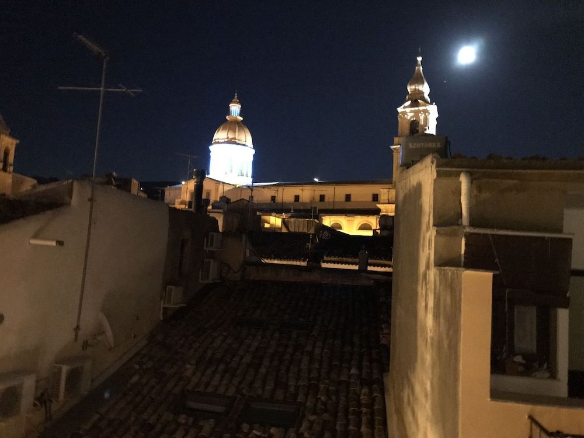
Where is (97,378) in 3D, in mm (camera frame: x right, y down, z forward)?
(-3379, 2761, 7160)

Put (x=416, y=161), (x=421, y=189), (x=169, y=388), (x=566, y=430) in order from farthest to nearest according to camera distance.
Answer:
(x=169, y=388) > (x=416, y=161) > (x=421, y=189) > (x=566, y=430)

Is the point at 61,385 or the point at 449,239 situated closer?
the point at 449,239

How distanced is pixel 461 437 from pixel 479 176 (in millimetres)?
2212

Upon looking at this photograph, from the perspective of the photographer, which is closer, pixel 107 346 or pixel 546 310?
pixel 546 310

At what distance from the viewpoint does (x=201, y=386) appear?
729 cm

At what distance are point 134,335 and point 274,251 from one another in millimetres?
11450

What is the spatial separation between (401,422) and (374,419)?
108 centimetres

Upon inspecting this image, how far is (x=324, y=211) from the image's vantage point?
4562 cm

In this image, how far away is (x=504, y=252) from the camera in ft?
11.8

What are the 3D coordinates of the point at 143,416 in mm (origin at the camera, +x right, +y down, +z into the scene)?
(-2367, 3151, 6598)

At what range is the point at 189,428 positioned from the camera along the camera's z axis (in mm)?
6348

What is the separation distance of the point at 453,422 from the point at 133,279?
6423 millimetres

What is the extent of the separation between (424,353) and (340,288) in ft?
24.1

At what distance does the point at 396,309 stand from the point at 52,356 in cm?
513

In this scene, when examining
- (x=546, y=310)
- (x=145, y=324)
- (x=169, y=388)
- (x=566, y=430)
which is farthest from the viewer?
(x=145, y=324)

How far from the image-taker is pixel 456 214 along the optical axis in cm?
387

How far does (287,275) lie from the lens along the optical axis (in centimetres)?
1220

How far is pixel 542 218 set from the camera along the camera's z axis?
3729 millimetres

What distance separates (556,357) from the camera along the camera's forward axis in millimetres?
3689

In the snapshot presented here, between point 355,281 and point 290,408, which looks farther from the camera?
point 355,281

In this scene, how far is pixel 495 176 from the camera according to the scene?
379 cm

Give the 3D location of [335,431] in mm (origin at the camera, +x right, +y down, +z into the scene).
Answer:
(654, 3193, 6207)
